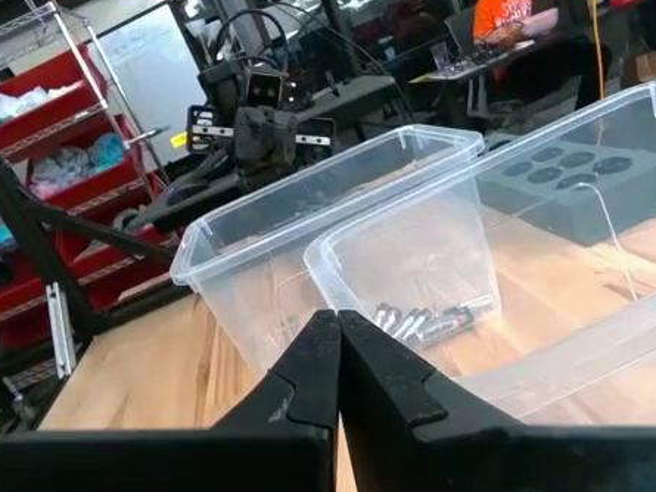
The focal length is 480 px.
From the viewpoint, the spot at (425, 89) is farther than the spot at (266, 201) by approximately 259.6 cm.
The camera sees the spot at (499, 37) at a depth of 271.2 cm.
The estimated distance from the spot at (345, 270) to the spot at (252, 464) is 31.6 cm.
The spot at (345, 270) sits 34.9 cm from the camera.
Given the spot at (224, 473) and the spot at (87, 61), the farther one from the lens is the spot at (87, 61).
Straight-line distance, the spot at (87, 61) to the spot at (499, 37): 236.2 cm.
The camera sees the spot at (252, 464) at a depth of 3.4 cm.
